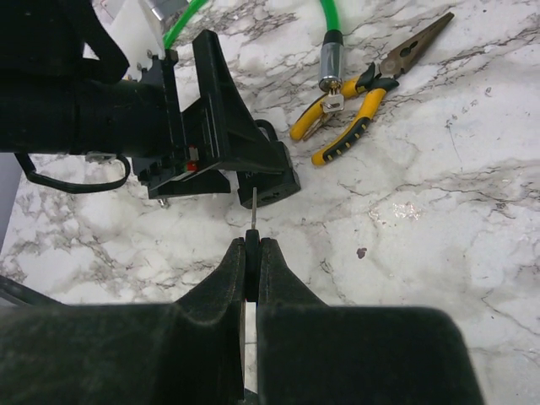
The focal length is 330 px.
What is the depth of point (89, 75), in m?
0.204
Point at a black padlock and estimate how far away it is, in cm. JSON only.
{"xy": [274, 187], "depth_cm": 29.9}
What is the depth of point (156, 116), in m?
0.237
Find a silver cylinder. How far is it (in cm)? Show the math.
Location: (331, 67)
Endpoints: (329, 90), (332, 42)
Apparent size = √((332 - 329)² + (90 - 42)²) = 48 px
Physical size ≈ 4.3 cm
Distance from the camera = focal length · physical size / apparent size = 330 · 4.3 / 48 = 29.6 cm
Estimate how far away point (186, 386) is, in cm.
3.8
